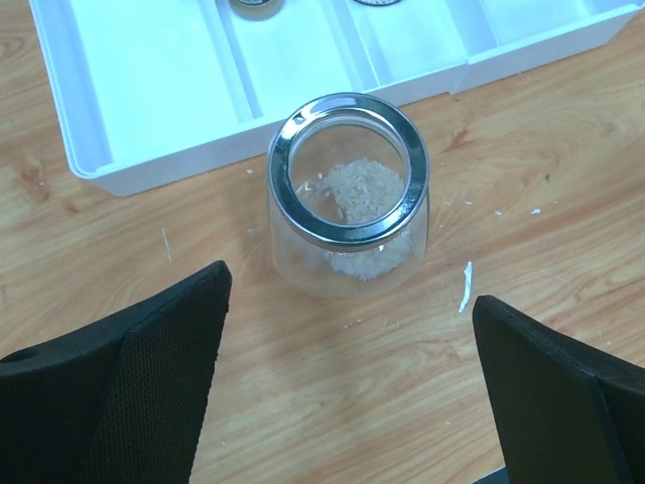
range to point (172,313) (inches):
4.4
range to point (524,377) (inches):
4.1
range to point (463,462) (inches):
10.2
range to point (43,220) (inches):
11.4
range to point (20,115) (inches):
11.9
range to point (492,273) (inches):
11.0
point (174,87) depth estimate (inches):
11.9
